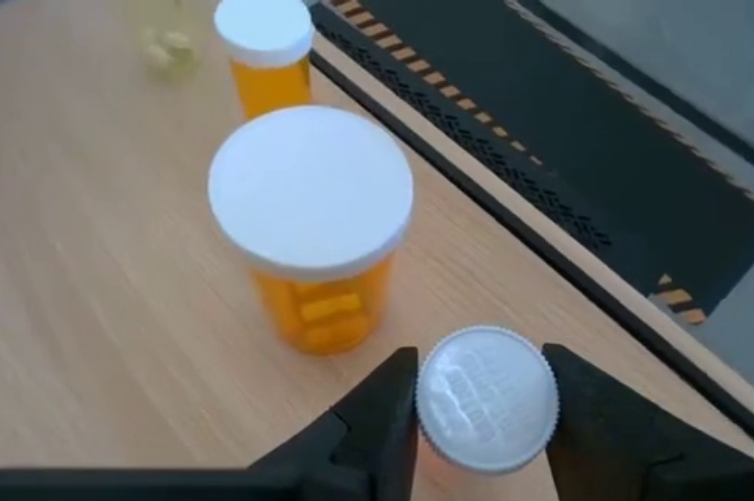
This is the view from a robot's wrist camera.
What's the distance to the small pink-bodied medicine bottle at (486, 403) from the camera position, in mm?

89

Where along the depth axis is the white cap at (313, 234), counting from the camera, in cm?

11

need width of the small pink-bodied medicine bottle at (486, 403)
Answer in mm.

25

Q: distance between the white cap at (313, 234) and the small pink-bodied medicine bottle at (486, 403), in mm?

50

